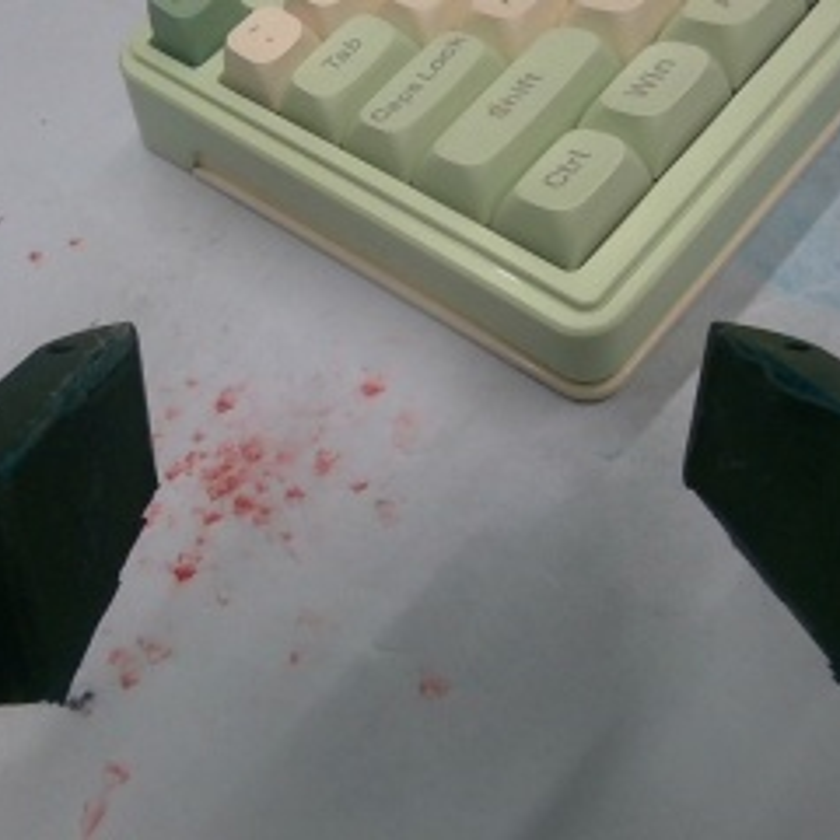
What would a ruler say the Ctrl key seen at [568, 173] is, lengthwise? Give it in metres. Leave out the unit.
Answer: 0.023
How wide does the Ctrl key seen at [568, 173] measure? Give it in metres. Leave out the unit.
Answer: 0.016
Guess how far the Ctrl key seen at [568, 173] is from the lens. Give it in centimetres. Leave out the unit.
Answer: 12.5
